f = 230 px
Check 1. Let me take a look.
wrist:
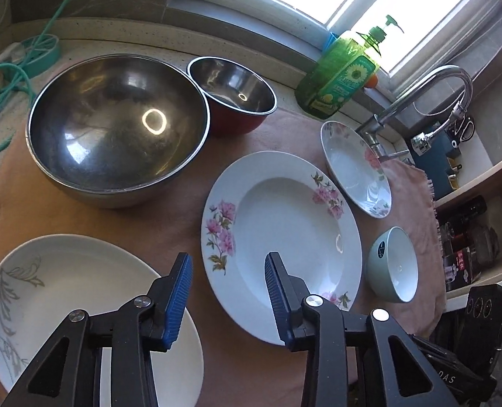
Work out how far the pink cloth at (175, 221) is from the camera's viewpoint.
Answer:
19.2 cm
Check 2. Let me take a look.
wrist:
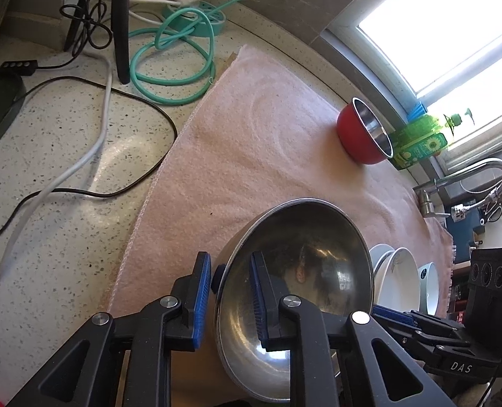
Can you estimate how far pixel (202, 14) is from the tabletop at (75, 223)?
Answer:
28.9 cm
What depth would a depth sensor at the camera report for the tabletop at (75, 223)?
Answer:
15.3 cm
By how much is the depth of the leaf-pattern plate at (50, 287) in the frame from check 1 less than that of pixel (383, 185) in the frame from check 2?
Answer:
26.2 cm
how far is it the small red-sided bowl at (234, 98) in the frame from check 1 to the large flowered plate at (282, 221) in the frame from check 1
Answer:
16.4 cm
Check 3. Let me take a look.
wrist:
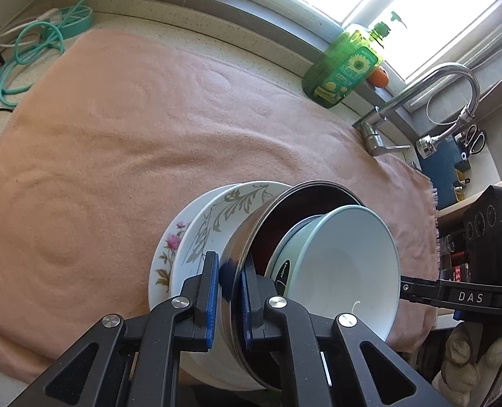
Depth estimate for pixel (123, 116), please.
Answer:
20.7 cm
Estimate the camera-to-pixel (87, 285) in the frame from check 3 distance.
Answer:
14.7 cm
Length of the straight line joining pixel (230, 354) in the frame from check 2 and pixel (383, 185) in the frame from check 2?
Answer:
39.3 cm
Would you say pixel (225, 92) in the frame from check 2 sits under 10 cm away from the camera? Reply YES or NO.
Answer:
NO
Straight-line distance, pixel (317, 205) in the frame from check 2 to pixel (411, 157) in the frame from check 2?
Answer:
49.1 cm
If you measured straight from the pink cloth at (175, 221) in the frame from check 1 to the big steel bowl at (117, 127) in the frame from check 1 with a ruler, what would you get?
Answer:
9.7 cm
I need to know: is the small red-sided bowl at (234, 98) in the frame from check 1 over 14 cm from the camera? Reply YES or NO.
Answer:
YES
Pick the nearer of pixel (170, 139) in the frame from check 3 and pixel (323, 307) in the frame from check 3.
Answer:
pixel (323, 307) in the frame from check 3
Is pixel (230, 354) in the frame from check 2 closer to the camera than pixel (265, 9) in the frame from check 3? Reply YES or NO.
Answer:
YES
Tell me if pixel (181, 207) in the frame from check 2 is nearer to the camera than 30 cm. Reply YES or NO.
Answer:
YES
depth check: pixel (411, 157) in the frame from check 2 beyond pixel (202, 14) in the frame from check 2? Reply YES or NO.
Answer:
YES
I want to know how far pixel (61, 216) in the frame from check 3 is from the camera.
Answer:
15.1 cm
